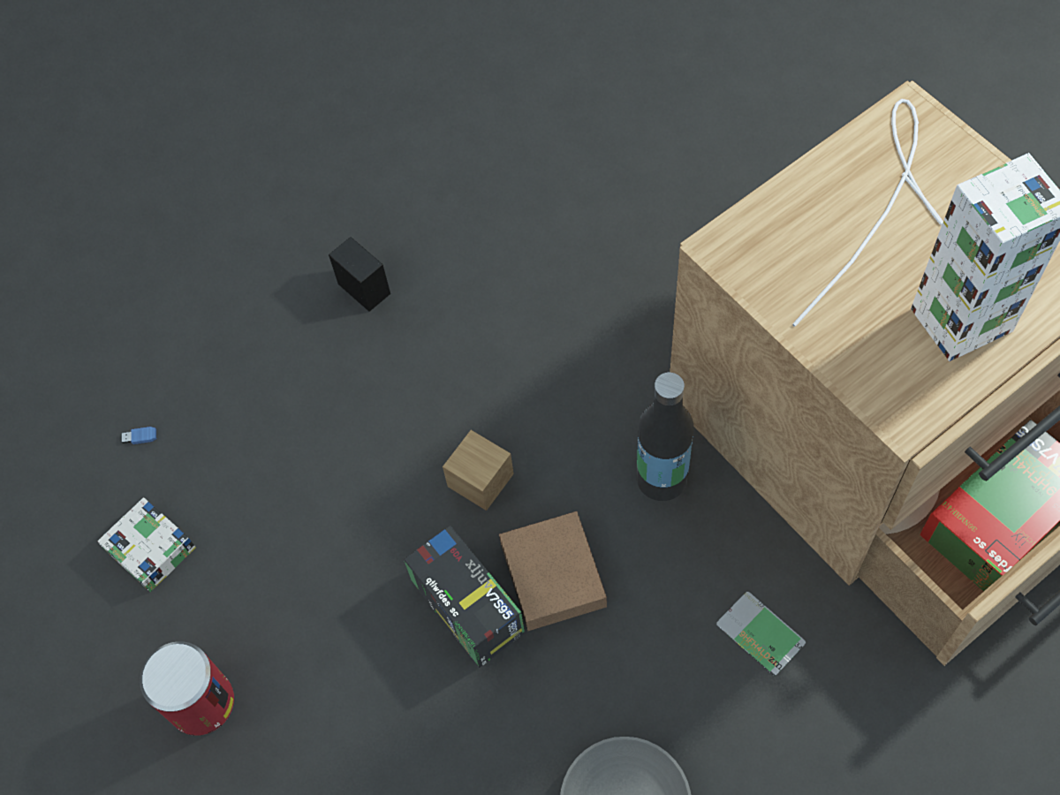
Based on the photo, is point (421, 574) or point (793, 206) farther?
point (421, 574)

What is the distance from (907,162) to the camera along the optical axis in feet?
4.610

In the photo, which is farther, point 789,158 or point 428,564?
point 789,158

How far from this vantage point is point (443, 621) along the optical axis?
60.41 inches

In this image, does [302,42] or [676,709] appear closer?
[676,709]

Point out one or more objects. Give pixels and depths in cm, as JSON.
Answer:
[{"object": "bottle", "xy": [664, 442], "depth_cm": 146.9}, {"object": "card", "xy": [760, 633], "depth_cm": 151.8}]

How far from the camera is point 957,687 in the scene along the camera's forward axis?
1.479 meters

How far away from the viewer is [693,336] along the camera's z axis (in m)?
1.478

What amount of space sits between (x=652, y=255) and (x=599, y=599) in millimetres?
482

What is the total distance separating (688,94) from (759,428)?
601 mm

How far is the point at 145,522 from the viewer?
1585mm

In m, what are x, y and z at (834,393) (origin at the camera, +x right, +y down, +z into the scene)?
(0.286, -0.004, 1.285)

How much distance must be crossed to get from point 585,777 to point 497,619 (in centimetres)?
18.9

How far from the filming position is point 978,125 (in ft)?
5.998

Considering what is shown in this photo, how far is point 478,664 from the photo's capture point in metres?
1.505

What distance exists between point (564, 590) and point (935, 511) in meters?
0.416

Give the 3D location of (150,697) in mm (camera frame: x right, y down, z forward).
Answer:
(-391, 309, 1407)

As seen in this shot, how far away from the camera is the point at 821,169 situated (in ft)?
4.615
